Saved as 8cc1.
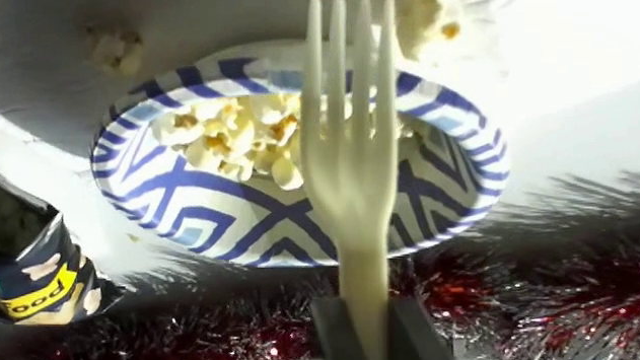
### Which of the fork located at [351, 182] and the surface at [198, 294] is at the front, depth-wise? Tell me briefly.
That would be the fork located at [351, 182].

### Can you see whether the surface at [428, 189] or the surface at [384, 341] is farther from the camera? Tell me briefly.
Probably the surface at [428, 189].

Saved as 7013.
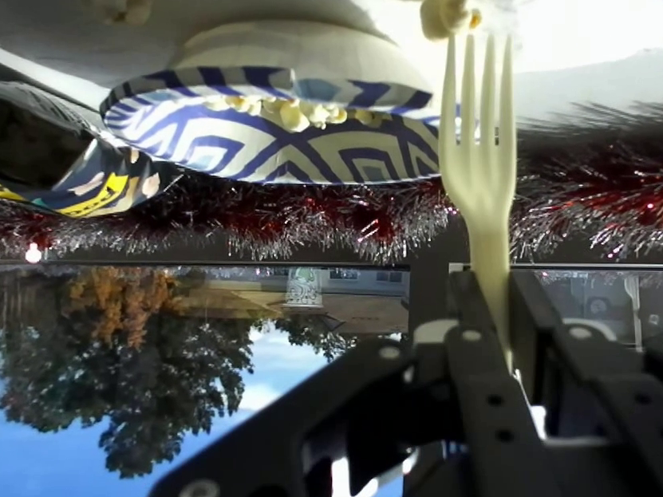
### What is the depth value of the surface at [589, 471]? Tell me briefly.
86 mm or so.

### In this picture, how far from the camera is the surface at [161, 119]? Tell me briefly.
The surface at [161, 119] sits about 222 mm away.

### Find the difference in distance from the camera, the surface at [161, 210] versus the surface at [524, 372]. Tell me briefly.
418 mm, approximately.

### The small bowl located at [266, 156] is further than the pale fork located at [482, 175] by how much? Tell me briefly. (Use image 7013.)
by 118 mm

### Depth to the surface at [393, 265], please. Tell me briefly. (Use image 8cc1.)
430 mm or so.

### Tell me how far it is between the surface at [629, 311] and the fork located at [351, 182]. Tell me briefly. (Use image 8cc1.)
Around 282 mm.

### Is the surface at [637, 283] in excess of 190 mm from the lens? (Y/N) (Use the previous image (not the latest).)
Y

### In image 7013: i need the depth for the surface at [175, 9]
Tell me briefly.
Roughly 207 mm from the viewpoint.

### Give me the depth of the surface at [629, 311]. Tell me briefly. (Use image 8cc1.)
It's about 402 mm away.

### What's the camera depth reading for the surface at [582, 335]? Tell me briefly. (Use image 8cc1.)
Somewhere near 415 mm.

